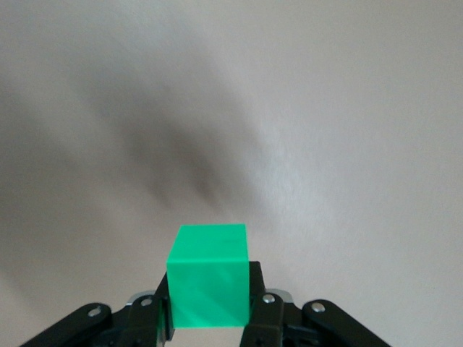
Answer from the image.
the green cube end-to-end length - 4.9 centimeters
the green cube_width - 3.5 centimeters
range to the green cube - 12.0 centimeters
